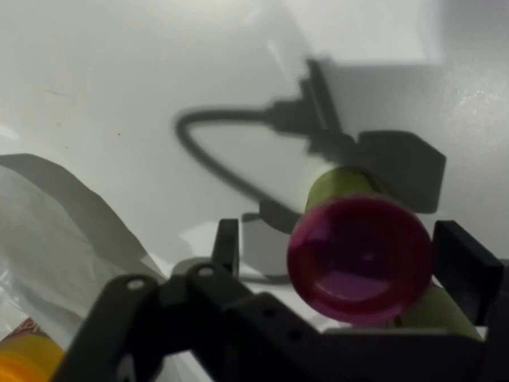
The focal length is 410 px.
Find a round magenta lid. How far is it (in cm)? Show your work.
Pixel: (359, 245)
Edges: (287, 259), (430, 259)
Apparent size = 430 - 287 = 143 px
True size ≈ 5.1 cm
Distance = focal length · true size / apparent size = 410 · 5.1 / 143 = 14.6 cm
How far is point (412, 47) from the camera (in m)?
0.171
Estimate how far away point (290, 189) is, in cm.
20.1
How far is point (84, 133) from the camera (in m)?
0.203
